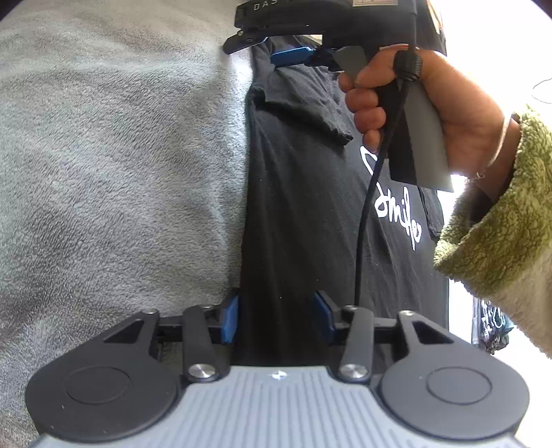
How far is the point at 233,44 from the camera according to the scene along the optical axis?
17.6 cm

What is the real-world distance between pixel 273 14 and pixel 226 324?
0.190 meters

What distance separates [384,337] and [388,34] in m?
0.174

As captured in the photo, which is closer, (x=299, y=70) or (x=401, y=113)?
(x=401, y=113)

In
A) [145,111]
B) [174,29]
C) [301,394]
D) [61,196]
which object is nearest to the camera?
[301,394]

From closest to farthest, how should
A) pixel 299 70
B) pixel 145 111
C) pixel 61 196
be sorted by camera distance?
pixel 61 196 → pixel 145 111 → pixel 299 70

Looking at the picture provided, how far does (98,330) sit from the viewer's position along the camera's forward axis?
3.83 inches

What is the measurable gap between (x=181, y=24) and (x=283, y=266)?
0.822 ft

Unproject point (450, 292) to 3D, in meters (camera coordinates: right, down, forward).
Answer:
(0.383, 0.122, 0.469)

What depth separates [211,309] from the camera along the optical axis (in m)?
0.105

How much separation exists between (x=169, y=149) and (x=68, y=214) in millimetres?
74

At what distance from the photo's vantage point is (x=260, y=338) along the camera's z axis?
15.3 centimetres

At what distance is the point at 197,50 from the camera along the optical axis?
7.04 inches

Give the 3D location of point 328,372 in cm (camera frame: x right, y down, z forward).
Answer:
(1.3, 3.6, 6.1)

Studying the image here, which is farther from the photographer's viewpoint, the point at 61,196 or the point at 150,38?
the point at 150,38

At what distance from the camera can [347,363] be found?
62 millimetres

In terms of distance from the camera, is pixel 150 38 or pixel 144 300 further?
pixel 150 38

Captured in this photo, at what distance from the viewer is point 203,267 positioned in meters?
0.143

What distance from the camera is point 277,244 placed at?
7.03 inches

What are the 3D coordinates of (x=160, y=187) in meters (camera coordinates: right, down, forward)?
(-0.067, -0.029, 0.137)

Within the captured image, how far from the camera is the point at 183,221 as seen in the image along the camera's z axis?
14.2 centimetres

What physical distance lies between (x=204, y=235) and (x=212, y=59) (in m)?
0.164

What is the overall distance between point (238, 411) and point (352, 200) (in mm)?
237
